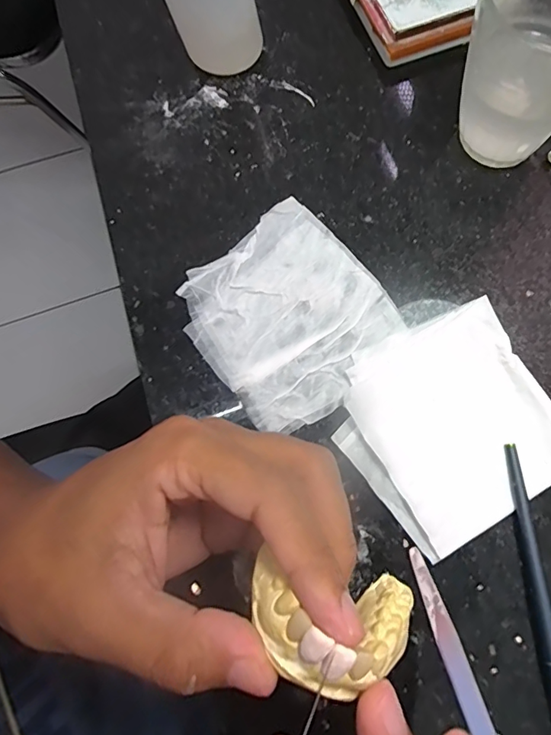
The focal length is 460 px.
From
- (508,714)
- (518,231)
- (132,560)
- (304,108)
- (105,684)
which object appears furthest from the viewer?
(105,684)

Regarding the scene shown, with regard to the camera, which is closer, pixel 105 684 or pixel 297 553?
pixel 297 553

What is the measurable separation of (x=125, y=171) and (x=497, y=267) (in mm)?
218

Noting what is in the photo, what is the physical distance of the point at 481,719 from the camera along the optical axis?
196mm

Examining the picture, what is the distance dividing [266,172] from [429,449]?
0.572ft

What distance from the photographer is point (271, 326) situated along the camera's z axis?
0.238 metres

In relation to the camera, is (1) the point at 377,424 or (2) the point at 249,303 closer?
(1) the point at 377,424

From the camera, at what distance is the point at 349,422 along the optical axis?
8.77 inches

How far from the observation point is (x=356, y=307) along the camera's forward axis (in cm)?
23.2

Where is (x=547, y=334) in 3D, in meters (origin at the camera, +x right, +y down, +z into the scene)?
(0.141, -0.017, 0.213)

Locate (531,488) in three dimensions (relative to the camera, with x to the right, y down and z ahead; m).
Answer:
(0.118, 0.054, 0.202)

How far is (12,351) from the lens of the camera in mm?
1156

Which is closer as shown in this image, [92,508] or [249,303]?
[92,508]

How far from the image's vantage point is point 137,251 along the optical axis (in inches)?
10.22

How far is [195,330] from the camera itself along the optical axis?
246 mm

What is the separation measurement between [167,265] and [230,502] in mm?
145

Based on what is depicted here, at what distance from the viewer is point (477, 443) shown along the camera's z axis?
208mm

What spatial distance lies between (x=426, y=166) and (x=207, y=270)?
0.451ft

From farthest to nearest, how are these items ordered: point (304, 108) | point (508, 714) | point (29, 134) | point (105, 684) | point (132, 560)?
point (29, 134), point (105, 684), point (304, 108), point (508, 714), point (132, 560)

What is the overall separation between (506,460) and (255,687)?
0.436ft

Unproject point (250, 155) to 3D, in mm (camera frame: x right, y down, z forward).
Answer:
(-13, -126, 256)

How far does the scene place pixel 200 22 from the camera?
0.236 m

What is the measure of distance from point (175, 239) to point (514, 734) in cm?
27.1
